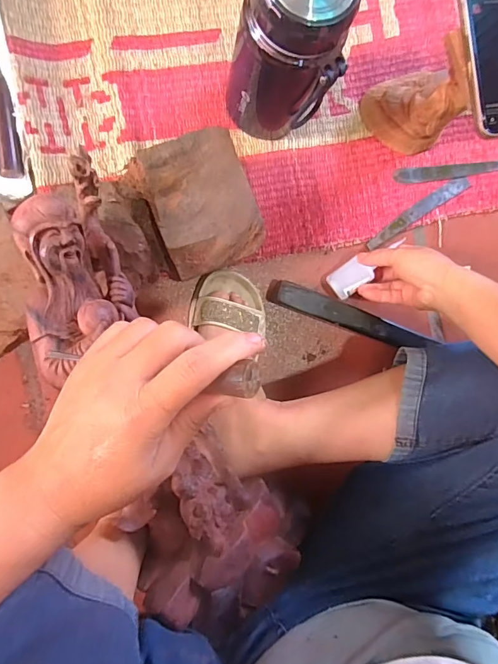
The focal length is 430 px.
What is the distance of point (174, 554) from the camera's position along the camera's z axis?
389 millimetres

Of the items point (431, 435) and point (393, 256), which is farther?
point (393, 256)

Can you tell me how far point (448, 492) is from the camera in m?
0.386

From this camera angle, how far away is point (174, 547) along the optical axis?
1.277ft

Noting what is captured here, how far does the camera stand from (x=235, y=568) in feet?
1.259

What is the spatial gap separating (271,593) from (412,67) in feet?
2.080

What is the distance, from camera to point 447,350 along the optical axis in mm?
427

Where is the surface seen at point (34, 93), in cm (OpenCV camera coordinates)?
(-23.6, -26.3, 45.5)

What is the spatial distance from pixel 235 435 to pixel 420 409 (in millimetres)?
176

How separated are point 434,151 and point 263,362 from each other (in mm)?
363

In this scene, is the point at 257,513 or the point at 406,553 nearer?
the point at 406,553

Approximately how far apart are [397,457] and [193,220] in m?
0.306

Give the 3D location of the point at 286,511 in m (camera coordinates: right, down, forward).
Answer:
(0.039, 0.186, 0.457)

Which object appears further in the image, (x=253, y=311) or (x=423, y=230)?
(x=423, y=230)

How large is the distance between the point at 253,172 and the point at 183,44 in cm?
17.5

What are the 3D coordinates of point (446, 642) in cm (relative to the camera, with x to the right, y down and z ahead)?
(14.9, 23.3, 33.5)

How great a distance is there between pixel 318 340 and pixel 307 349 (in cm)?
1.8

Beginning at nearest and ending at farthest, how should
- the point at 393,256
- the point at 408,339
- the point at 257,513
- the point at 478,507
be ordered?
the point at 478,507
the point at 257,513
the point at 393,256
the point at 408,339

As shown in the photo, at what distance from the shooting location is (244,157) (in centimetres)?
51.8

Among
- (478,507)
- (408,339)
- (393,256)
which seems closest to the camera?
(478,507)

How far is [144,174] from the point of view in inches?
16.36

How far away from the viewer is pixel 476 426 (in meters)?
0.384

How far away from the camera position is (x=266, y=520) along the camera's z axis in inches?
16.59
